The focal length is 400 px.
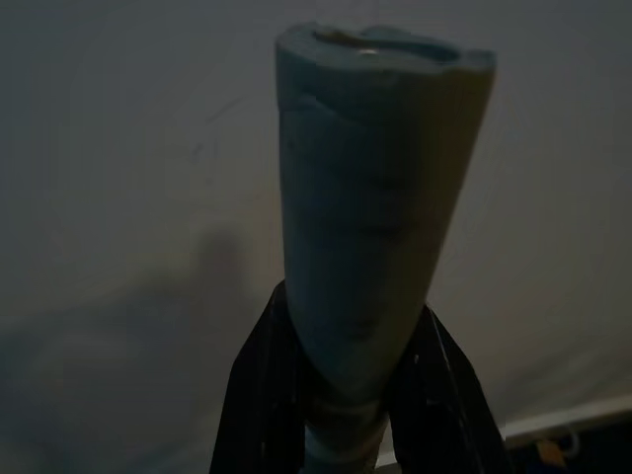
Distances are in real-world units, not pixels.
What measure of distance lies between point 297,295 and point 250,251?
186 mm

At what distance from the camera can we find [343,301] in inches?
2.40

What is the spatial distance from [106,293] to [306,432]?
20.5 cm

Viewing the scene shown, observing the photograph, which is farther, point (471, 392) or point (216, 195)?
point (216, 195)

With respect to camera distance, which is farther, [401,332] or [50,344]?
[50,344]

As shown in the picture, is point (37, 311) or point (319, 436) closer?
point (319, 436)

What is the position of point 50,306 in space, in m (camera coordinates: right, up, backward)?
(-0.162, -0.043, -0.242)

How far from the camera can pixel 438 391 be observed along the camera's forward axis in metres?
0.065

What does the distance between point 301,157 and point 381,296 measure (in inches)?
0.93

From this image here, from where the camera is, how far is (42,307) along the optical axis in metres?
0.241

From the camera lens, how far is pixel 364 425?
0.083 m

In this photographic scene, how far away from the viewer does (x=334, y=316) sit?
0.063m

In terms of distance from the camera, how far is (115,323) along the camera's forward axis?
261 mm

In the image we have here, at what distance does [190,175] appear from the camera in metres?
0.209

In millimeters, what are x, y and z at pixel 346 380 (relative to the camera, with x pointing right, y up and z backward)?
(5, -26, -71)

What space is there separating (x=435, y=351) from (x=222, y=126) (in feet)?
0.527

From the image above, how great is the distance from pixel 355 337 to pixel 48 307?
0.246m

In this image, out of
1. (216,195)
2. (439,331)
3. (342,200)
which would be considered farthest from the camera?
(216,195)

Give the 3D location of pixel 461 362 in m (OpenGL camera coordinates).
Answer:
(0.025, -0.022, -0.071)

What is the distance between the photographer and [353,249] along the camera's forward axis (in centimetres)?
5.6

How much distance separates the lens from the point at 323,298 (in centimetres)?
6.2

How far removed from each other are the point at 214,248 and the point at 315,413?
0.576 feet

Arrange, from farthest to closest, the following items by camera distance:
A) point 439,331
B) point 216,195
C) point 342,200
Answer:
point 216,195, point 439,331, point 342,200
